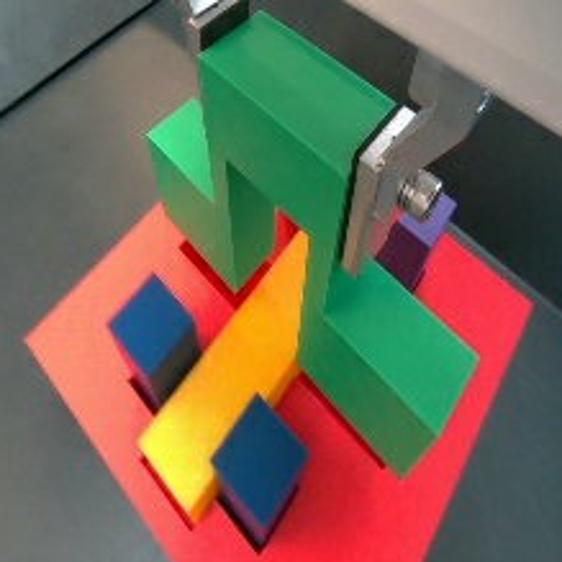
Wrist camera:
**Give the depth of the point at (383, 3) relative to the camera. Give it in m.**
Looks like 0.075 metres.

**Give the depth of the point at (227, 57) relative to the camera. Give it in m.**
Looks like 0.129 metres.

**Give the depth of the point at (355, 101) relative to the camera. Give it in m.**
Looks like 0.121 metres.

